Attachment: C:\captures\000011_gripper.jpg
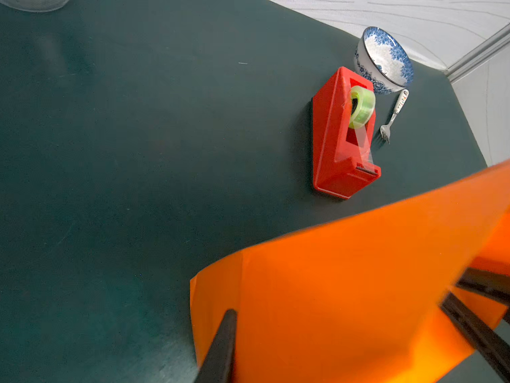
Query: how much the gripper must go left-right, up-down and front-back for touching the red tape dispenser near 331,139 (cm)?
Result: right: 11, up: 2, forward: 23
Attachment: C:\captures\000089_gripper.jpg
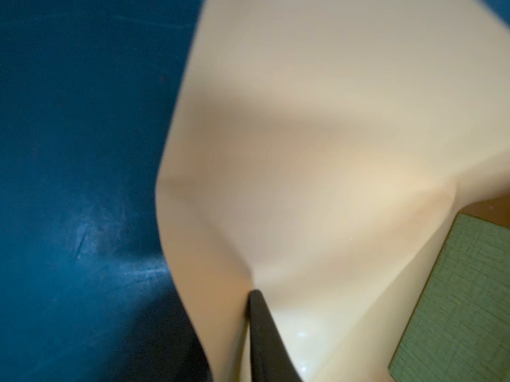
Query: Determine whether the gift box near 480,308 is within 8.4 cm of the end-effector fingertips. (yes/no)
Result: No.
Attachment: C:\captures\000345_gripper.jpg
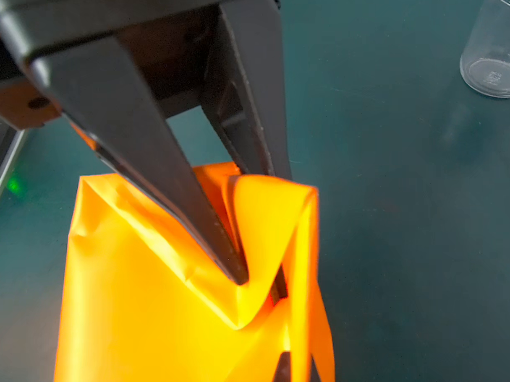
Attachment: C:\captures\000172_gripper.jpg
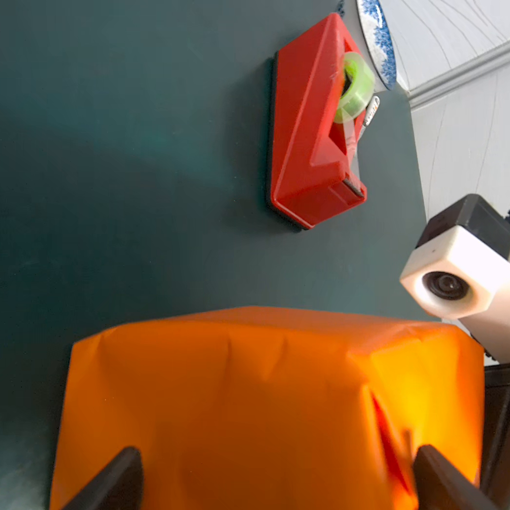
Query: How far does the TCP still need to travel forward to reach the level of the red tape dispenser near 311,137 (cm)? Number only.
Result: 22
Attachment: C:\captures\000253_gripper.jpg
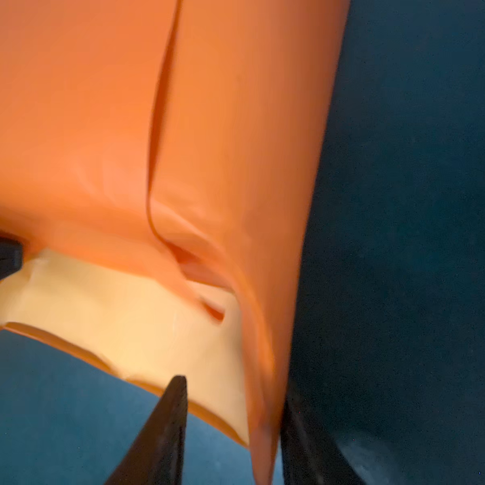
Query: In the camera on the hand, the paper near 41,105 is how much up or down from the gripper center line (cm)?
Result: up: 8
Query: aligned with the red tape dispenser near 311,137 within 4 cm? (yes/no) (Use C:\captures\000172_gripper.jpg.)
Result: No.
